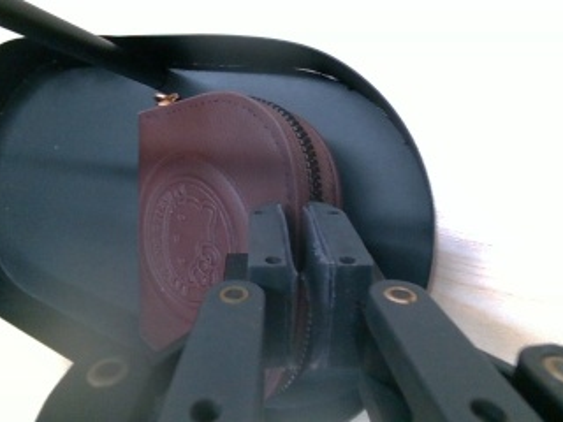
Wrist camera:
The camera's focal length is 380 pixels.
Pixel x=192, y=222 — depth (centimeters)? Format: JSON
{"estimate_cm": 14.5}
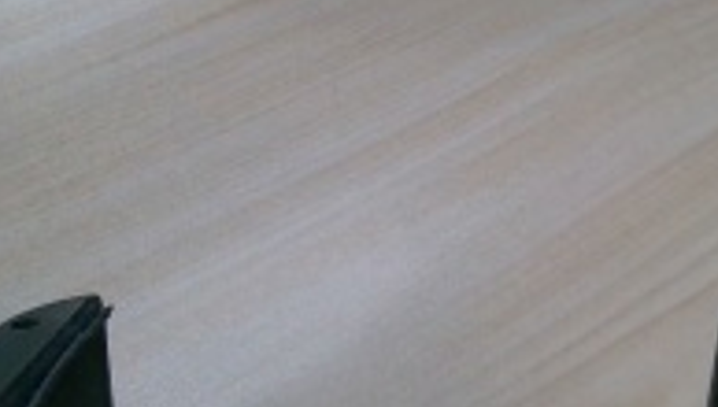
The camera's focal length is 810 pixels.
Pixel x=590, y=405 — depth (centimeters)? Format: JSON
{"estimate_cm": 15.0}
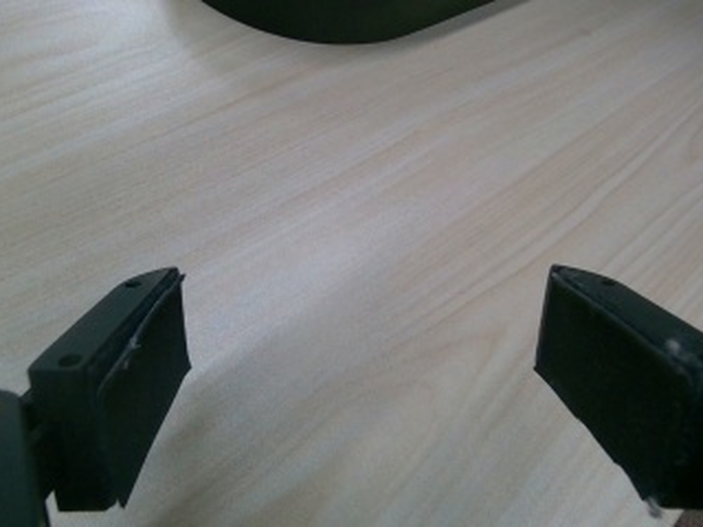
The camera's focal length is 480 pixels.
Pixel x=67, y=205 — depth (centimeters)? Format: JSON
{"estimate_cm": 13.9}
